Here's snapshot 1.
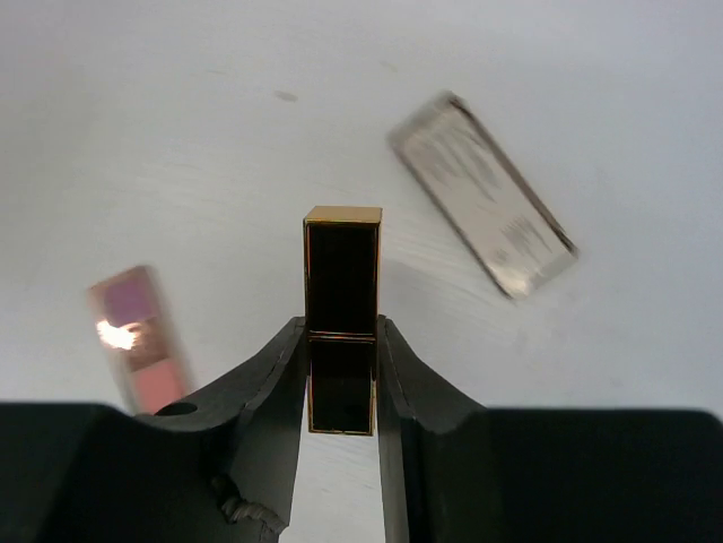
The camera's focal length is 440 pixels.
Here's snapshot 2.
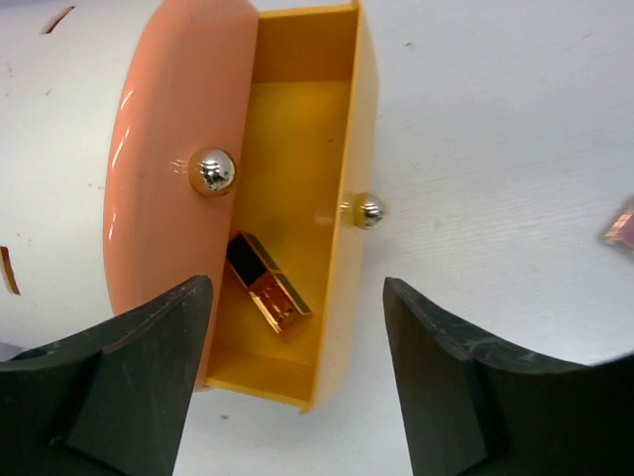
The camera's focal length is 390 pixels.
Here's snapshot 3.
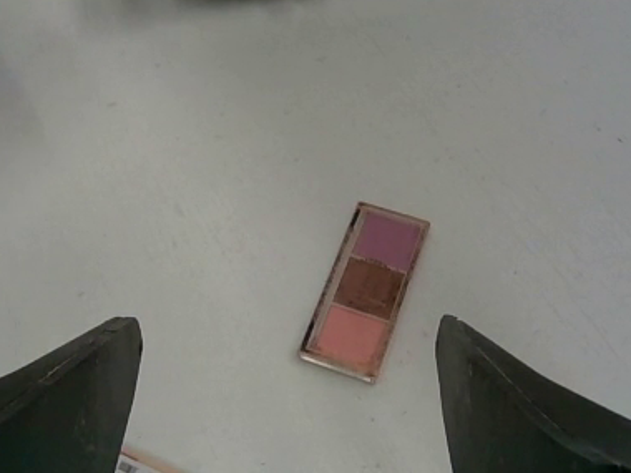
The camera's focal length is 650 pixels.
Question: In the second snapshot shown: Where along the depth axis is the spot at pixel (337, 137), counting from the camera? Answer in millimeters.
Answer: approx. 283 millimeters

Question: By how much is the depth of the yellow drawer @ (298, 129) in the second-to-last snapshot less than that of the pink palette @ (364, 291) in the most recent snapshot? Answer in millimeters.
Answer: 84 millimeters

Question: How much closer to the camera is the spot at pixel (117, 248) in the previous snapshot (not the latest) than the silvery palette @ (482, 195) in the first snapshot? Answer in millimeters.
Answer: 137 millimeters

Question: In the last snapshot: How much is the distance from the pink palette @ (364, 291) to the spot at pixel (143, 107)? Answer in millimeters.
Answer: approx. 206 millimeters

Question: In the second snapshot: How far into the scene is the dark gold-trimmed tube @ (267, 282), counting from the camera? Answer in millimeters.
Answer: approx. 261 millimeters

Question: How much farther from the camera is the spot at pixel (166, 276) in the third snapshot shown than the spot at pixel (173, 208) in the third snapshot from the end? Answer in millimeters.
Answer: 70 millimeters

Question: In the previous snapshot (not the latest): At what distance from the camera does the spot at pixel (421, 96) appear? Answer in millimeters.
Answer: approx. 372 millimeters

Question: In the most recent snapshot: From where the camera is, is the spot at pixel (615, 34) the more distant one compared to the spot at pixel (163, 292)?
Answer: yes

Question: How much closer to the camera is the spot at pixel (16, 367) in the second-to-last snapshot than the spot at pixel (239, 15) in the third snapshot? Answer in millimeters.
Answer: 433 millimeters

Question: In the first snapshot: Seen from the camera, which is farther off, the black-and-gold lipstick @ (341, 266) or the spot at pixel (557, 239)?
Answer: the spot at pixel (557, 239)

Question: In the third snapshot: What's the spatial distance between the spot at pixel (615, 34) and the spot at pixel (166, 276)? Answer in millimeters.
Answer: approx. 360 millimeters

